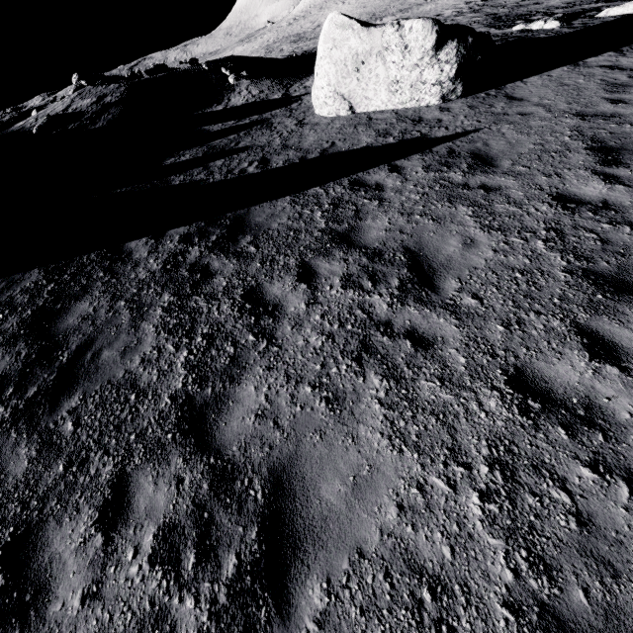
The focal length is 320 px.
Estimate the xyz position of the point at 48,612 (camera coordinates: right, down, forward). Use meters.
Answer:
(-2.54, 2.81, 3.00)

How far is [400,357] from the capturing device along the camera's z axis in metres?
4.12

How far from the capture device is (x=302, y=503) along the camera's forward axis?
321 centimetres

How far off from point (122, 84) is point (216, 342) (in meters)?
22.6

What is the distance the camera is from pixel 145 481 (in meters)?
3.67

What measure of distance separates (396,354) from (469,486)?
1.65 meters

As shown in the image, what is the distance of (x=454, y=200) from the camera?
6.31 metres

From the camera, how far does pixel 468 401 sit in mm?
3576

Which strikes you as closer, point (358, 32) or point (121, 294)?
point (121, 294)

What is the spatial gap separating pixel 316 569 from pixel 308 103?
15.8 metres

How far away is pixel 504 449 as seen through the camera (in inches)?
125

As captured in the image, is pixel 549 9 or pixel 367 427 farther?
pixel 549 9

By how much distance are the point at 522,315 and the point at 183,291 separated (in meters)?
5.49

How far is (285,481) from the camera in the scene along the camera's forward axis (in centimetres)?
338

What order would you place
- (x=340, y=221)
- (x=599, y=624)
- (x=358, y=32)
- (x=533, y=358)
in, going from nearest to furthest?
1. (x=599, y=624)
2. (x=533, y=358)
3. (x=340, y=221)
4. (x=358, y=32)

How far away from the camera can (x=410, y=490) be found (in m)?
3.11

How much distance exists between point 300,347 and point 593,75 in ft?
40.1

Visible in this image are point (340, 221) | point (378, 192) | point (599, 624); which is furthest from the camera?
point (378, 192)

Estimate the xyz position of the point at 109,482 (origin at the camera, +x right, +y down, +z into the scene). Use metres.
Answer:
(-2.45, 1.96, 3.74)

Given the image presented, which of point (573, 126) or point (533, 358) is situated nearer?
point (533, 358)

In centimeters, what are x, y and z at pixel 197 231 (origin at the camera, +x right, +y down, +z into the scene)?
(-272, -193, 723)

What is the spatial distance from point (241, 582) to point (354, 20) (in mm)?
13064

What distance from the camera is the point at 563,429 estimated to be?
3197 mm
